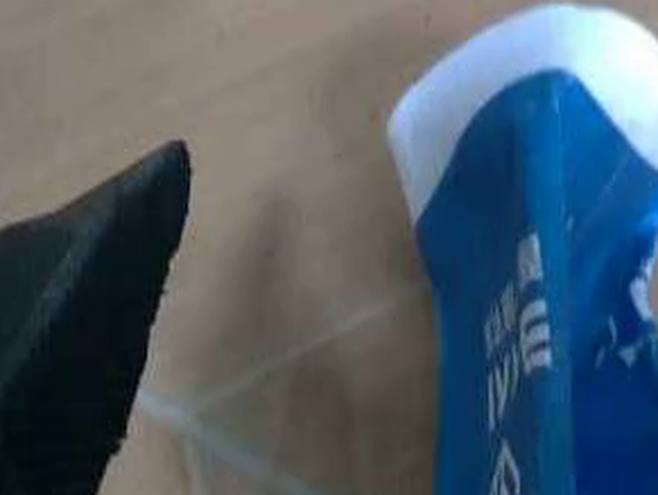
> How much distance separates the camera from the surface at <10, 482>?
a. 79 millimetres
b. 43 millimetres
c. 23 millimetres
a
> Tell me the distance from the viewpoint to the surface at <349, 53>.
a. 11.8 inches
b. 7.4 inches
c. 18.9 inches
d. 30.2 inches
b
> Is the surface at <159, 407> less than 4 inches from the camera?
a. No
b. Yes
a
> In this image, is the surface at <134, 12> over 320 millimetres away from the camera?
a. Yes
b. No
b
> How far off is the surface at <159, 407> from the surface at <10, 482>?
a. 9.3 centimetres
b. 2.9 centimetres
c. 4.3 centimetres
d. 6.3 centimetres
a
